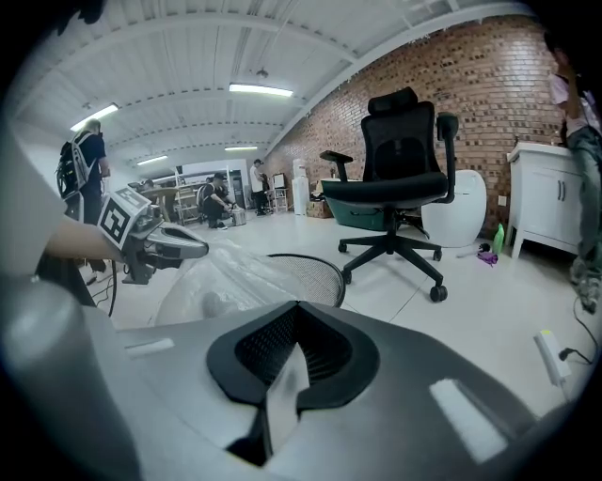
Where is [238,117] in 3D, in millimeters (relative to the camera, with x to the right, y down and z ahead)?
(-1716, -3322, 3121)

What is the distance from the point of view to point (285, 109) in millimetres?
3070

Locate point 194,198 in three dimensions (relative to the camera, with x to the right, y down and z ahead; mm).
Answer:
(-3926, -1401, 4507)

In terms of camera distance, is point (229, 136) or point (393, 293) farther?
point (229, 136)

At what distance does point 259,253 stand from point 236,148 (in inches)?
203.25

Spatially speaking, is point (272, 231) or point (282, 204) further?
point (282, 204)

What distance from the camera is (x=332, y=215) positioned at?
2.524 meters

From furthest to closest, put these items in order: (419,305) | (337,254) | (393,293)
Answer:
(337,254), (393,293), (419,305)

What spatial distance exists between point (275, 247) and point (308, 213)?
5.776 feet

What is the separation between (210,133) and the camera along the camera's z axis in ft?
11.742

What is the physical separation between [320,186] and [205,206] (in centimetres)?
229.0

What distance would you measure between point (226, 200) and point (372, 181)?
294.1 cm

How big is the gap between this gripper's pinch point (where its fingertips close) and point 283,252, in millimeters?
1010

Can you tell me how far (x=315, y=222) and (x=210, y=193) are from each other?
2.171 metres

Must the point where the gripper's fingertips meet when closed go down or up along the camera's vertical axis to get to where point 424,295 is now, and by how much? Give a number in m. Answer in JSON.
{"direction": "down", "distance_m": 0.189}

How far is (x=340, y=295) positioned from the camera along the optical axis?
0.185 metres

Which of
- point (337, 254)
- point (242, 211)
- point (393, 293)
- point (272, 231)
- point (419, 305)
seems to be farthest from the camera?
point (242, 211)

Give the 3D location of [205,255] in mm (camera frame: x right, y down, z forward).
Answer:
(-168, 34, 227)

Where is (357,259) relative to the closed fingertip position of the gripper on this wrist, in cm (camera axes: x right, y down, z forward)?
(27.1, 5.4, 50.8)

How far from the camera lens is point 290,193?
4285 mm

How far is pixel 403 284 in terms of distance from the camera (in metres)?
0.544

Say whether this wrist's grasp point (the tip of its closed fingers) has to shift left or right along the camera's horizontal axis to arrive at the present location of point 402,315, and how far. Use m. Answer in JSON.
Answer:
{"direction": "right", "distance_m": 0.360}

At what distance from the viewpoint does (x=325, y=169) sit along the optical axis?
8.968 feet

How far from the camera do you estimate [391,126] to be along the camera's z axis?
0.688m

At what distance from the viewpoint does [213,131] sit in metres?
3.494

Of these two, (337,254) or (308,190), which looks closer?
(337,254)

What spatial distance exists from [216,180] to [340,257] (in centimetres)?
298.7
